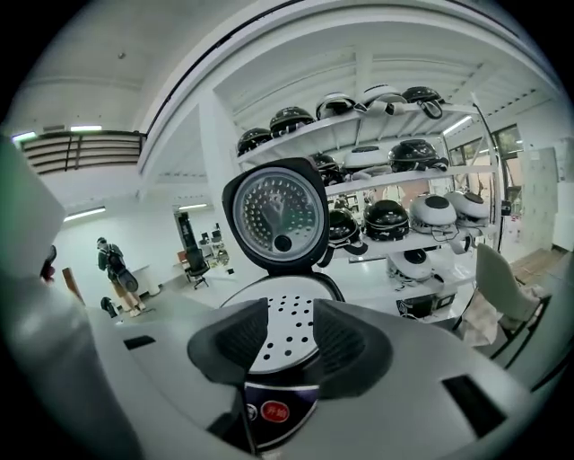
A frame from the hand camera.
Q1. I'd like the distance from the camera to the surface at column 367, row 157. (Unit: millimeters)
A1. Along the camera's viewing axis, the surface at column 367, row 157 is 683 mm out.

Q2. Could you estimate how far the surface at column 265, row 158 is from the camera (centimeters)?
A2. The depth of the surface at column 265, row 158 is 109.5 cm.

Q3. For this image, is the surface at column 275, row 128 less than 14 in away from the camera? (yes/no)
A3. no

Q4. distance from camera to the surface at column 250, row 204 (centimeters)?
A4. In camera coordinates, the surface at column 250, row 204 has a depth of 33.8 cm.

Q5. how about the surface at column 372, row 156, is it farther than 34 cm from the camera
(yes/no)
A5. yes

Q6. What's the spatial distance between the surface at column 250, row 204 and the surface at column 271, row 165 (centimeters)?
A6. The surface at column 250, row 204 and the surface at column 271, row 165 sit about 11.1 cm from each other.

